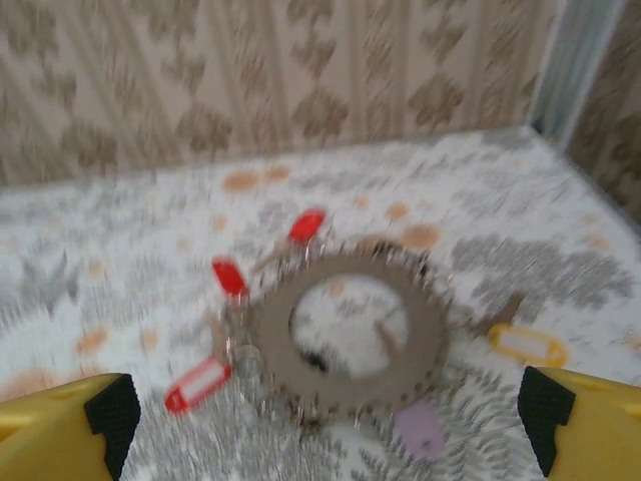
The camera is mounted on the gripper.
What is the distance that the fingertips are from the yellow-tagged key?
Approx. 8.7 inches

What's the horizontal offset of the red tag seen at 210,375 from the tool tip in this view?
Left: 3.0 inches

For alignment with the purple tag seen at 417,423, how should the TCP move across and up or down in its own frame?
Right: 2.2 inches / down: 4.9 inches

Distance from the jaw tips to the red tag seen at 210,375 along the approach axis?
Approx. 5.2 inches

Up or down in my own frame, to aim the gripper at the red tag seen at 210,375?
Down

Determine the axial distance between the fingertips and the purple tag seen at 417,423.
Approx. 3.7 inches

